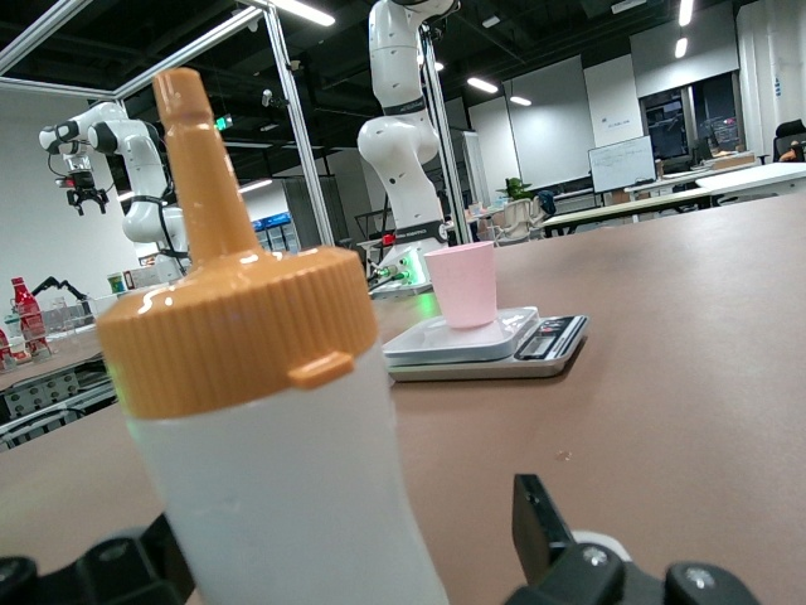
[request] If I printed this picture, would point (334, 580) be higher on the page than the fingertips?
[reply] No.
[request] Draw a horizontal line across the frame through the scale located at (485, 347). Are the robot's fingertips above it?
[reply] No.
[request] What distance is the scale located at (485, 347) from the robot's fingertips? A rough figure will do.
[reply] 301 millimeters.
